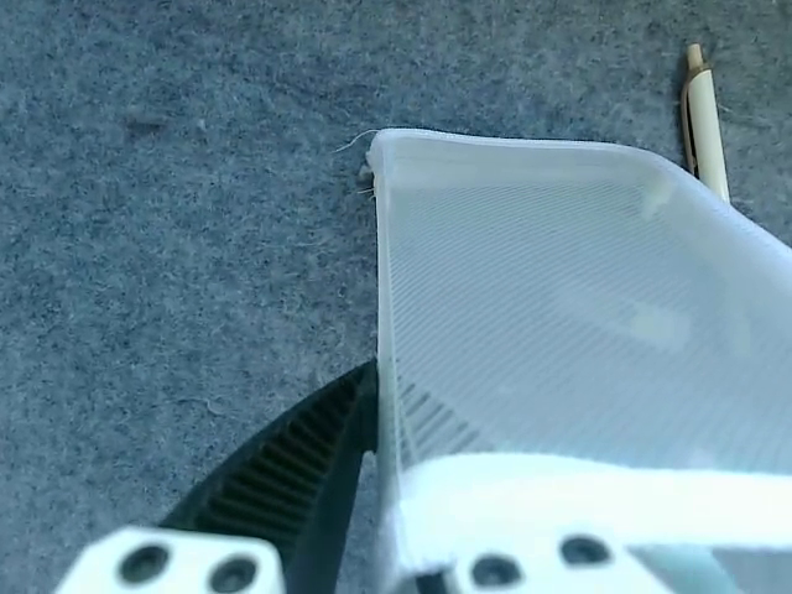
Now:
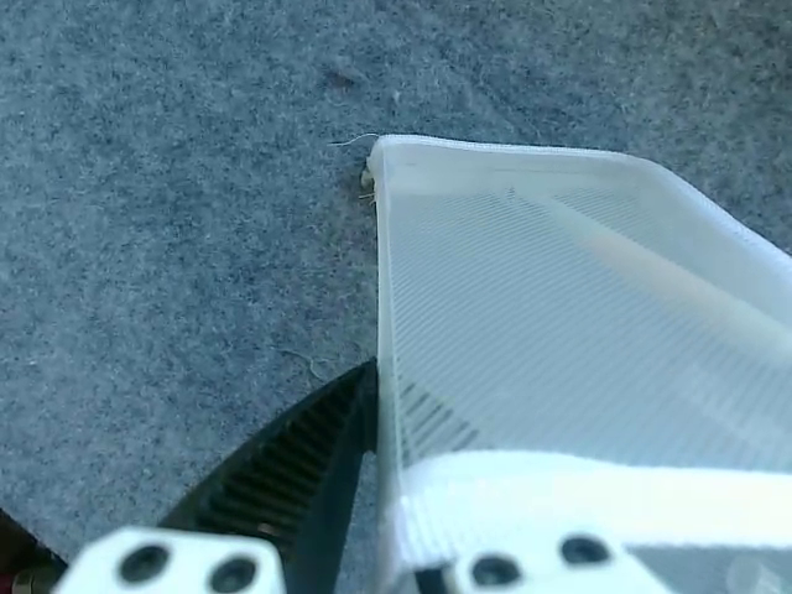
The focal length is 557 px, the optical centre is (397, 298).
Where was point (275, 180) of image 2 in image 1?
[112, 240]
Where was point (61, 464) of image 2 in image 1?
[11, 577]
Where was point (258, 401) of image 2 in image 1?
[171, 456]
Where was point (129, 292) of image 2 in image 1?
[13, 396]
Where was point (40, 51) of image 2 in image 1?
out of view
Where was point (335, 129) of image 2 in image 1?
[153, 171]
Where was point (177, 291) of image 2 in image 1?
[57, 379]
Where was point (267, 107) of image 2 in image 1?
[80, 173]
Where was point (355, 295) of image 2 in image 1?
[228, 322]
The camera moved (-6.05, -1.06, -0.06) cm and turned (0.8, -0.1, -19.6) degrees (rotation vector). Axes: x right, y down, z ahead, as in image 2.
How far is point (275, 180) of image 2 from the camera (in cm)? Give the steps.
In image 1: (112, 240)
Lens distortion: small
With the camera's turn undone = (112, 240) rotated by (-0.8, 0.1, 19.6) degrees = (148, 156)
Disparity in x = 148 − 275 = -127 px
Pixels from centre = 148 − 397 = -249 px
Depth = (focal length × move right − pixels from centre × move ahead) ÷ disparity = (557 × (-6.05) − (-249) × (-0.06)) ÷ (-127) = (-3369.85 − 14.94) ÷ (-127) = -3384.79 ÷ (-127) = 26.7 cm
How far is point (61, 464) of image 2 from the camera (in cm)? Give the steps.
In image 1: (11, 577)
Lens distortion: small
With the camera's turn undone = (11, 577) rotated by (-0.8, 0.1, 19.6) degrees = (-62, 440)
Disparity in x = -62 − 61 = -123 px
Pixels from centre = -62 − 397 = -459 px
Depth = (focal length × move right − pixels from centre × move ahead) ÷ disparity = (557 × (-6.05) − (-459) × (-0.06)) ÷ (-123) = (-3369.85 − 27.54) ÷ (-123) = -3397.39 ÷ (-123) = 27.6 cm
